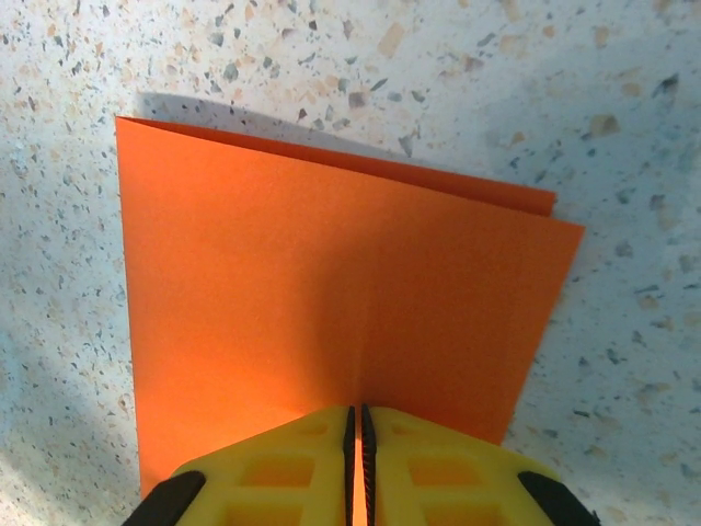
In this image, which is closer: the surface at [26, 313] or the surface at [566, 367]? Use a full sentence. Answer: Between the surface at [26, 313] and the surface at [566, 367], the one that comes first in depth is the surface at [566, 367].
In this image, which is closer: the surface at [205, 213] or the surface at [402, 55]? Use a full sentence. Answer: Between the surface at [205, 213] and the surface at [402, 55], the one that comes first in depth is the surface at [402, 55].
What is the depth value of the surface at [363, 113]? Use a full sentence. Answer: The range from the camera to the surface at [363, 113] is 3.1 inches.
